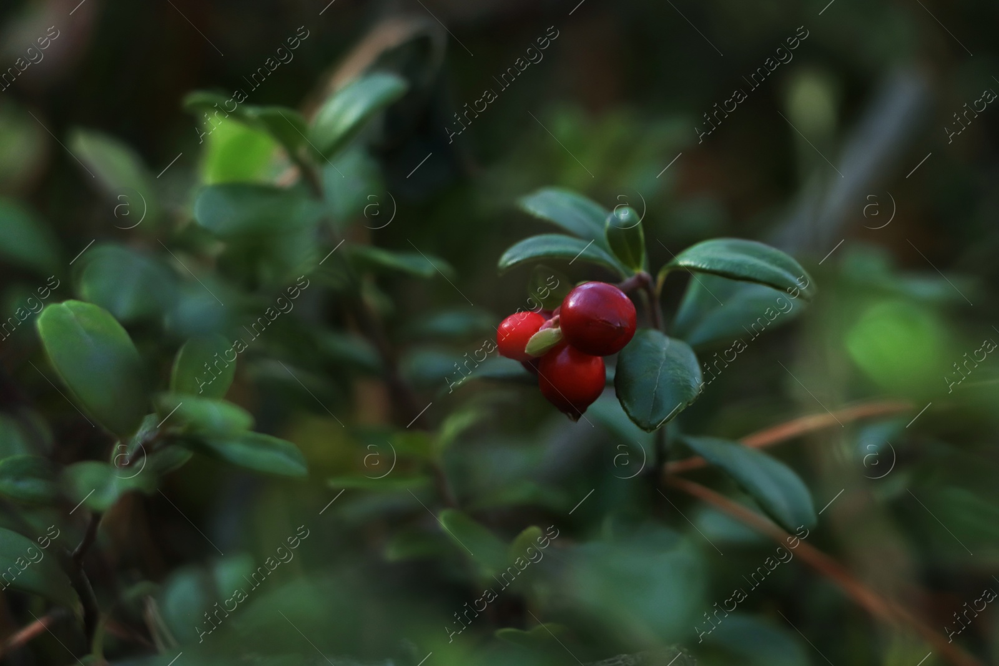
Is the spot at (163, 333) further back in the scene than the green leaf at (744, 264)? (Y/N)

Y

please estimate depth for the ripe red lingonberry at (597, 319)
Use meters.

Depth: 0.109 meters.

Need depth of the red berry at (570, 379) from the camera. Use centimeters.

Roughly 11.2 centimeters.

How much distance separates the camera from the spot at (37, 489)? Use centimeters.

About 11.8 centimeters.

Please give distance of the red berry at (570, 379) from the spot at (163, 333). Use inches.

~2.8 inches

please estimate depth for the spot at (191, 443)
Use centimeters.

12.1 centimeters from the camera.

